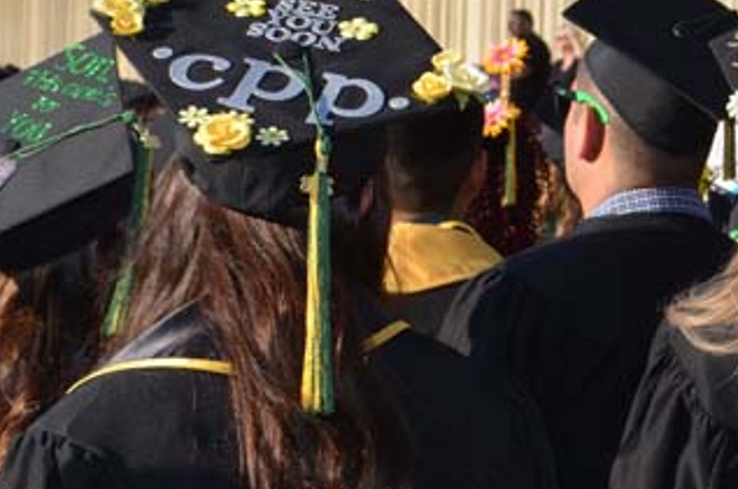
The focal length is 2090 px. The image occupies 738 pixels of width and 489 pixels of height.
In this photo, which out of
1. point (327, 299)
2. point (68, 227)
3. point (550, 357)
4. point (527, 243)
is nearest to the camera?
point (327, 299)

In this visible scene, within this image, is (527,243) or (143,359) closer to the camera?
(143,359)

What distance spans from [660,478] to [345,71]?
1405 mm

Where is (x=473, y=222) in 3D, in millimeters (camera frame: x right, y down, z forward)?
(315, -66, 6299)

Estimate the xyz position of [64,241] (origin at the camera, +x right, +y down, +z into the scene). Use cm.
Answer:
(-43, -1, 304)

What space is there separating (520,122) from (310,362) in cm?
406

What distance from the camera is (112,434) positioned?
2337 millimetres

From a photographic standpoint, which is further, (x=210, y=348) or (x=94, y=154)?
(x=94, y=154)

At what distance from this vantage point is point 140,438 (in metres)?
2.33

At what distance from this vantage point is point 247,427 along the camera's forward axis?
2336 millimetres

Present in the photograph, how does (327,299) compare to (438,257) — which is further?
(438,257)

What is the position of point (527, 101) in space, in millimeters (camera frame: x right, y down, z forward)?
(613, -554, 8092)

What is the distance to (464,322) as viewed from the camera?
14.1 feet

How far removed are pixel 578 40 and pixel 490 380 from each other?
1318 centimetres

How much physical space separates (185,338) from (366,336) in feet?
0.78

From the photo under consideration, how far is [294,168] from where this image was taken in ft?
8.06

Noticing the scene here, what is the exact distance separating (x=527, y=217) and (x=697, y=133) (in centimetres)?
192

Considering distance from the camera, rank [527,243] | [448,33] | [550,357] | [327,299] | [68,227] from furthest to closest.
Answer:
[448,33]
[527,243]
[550,357]
[68,227]
[327,299]

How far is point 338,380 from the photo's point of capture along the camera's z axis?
237cm

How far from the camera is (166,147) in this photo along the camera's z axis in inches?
111

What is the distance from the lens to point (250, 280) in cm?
244

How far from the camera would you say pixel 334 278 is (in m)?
2.45

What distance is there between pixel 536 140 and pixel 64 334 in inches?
148
